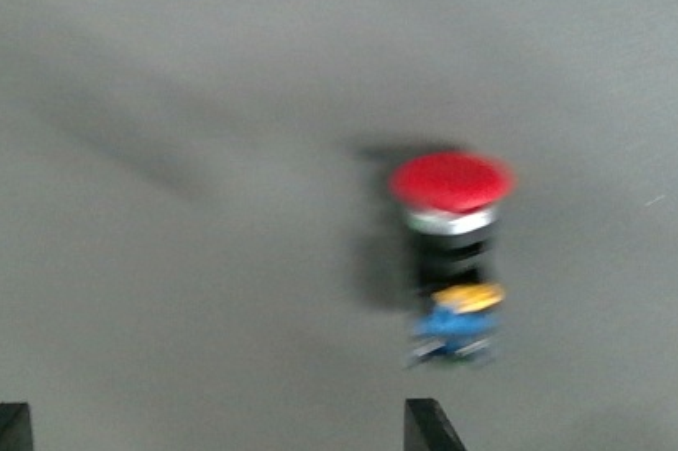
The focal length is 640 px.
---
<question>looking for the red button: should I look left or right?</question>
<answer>right</answer>
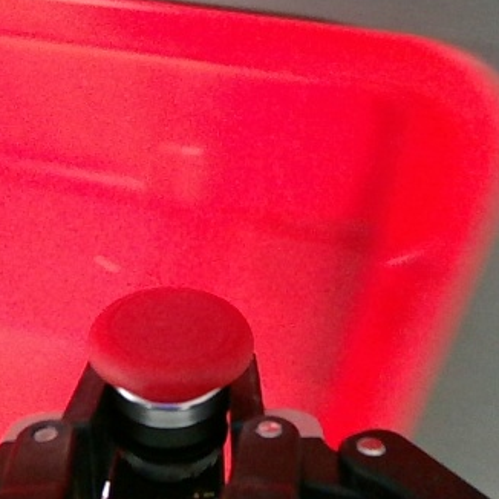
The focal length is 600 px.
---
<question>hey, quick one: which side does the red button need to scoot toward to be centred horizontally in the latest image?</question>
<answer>right</answer>
